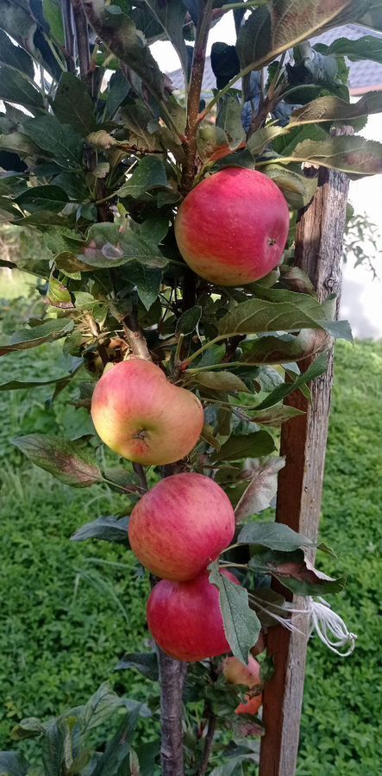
Estimate, in the real 3D scene, the distance from the green leaf at column 280, row 315 to the red apple at column 233, row 227. (Unit: cm)
=> 6
What would you say the width of the red apple at column 233, row 227 is (cm)?
=> 7
Guess how far the green leaf at column 280, row 315 is from the lens. (Unit: cm)
=> 48
I want to know how far the red apple at column 233, row 227 is from the camera. (Unit: cm)
=> 49
